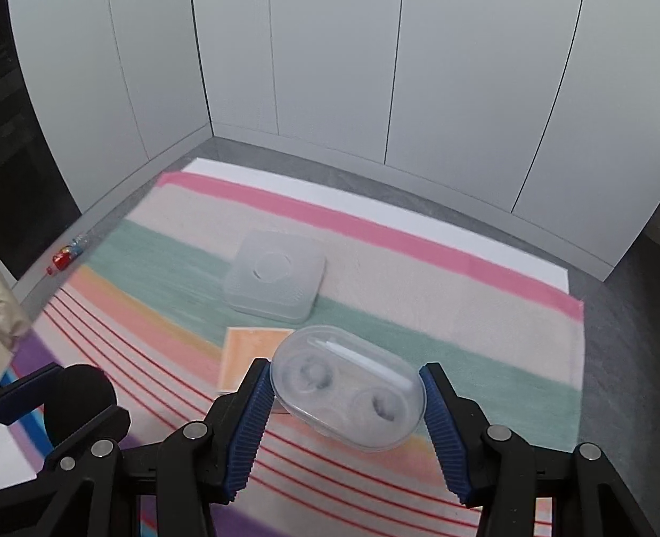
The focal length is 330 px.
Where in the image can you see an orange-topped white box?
(249,350)

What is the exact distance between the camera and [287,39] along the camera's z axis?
929 millimetres

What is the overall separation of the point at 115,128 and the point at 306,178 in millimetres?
802

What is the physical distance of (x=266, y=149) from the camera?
135.0 centimetres

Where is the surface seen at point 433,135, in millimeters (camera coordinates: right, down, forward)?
(320, -422, 936)

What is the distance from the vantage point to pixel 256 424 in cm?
9.3

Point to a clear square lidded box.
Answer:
(276, 281)

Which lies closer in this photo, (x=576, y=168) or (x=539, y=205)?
(x=576, y=168)

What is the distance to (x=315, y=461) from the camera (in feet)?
0.67

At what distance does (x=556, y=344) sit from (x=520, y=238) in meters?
0.88

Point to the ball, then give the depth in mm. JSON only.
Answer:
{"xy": [81, 395], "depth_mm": 122}

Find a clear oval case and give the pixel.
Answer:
(349, 395)

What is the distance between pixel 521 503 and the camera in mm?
45

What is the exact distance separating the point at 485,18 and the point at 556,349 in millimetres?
822

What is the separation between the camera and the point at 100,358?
0.820 ft

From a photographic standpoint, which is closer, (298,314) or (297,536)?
(297,536)

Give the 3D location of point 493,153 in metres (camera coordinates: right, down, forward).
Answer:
(0.489, -0.352, 0.861)

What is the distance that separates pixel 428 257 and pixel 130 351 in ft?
1.01

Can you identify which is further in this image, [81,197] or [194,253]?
[81,197]

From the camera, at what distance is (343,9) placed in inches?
30.13

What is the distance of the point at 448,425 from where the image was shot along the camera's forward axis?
0.262ft
